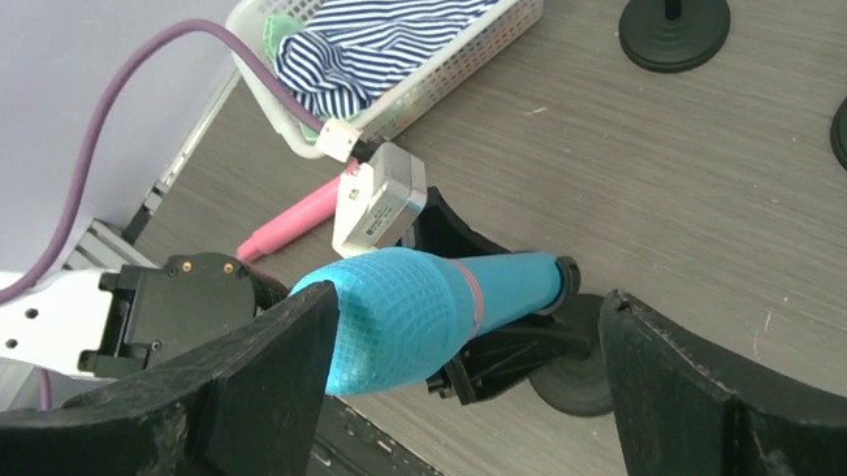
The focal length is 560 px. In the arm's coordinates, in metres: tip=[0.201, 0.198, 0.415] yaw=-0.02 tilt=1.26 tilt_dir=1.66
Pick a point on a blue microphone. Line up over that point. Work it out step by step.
Blue microphone: at (424, 301)
Where the gripper would land: (612, 400)
Offset right in the picture ≈ -0.023 m
Offset up in the picture ≈ 0.007 m
Picture right, in the arm's axes = (cos(yaw), sin(yaw)) = (cos(-0.02), sin(-0.02)) = (1.000, -0.020)
Picture up, in the arm's axes = (-sin(yaw), cos(yaw)) = (0.020, 1.000)
Move = offset right × picture right + offset up × picture up = -0.023 × (1.000, -0.020) + 0.007 × (0.020, 1.000) = (-0.023, 0.007) m
Target = tip + move = (0.201, 0.198) + (-0.023, 0.007) = (0.178, 0.205) m
Length of the move = √((-0.023)² + 0.007²) = 0.024 m
Already lined up (within 0.02 m)? 0.024 ≥ 0.02, so no
